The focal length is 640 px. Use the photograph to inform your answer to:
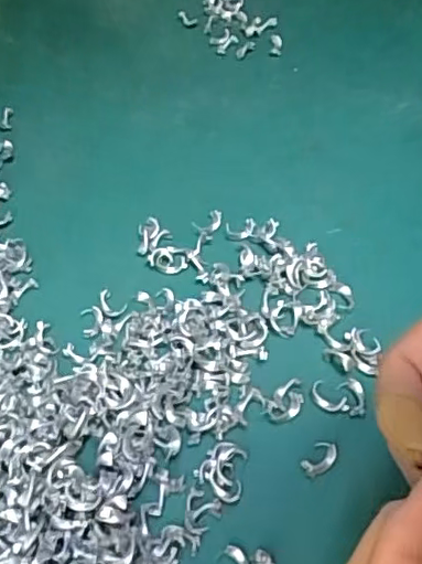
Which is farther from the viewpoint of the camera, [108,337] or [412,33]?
[412,33]

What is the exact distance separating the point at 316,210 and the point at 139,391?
0.531 ft

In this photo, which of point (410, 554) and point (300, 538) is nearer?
point (410, 554)

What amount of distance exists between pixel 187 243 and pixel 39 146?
140 mm

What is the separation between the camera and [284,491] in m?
0.32

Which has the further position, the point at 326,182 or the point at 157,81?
the point at 157,81

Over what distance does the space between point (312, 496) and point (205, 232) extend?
0.16 meters

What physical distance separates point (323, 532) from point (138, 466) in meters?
0.09

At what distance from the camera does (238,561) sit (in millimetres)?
298

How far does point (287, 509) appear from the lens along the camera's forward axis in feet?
1.02

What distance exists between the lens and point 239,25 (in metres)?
0.51

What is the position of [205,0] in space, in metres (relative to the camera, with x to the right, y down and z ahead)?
(-0.005, -0.240, 0.530)

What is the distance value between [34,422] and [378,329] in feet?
0.61

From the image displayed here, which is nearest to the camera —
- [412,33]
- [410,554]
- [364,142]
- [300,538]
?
[410,554]

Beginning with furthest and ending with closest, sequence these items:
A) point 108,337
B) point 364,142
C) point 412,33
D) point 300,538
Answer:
point 412,33 > point 364,142 > point 108,337 > point 300,538

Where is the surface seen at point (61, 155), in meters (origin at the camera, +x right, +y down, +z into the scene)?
(-0.107, -0.091, 0.446)

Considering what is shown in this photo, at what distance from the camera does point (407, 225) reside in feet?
1.31

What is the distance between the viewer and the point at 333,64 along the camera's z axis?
1.583 ft

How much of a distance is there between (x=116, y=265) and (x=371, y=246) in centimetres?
15.5

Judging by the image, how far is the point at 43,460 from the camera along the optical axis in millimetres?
313

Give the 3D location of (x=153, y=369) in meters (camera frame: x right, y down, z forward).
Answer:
(-0.031, 0.046, 0.346)

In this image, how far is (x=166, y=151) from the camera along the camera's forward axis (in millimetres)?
446

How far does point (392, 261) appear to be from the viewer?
390 millimetres
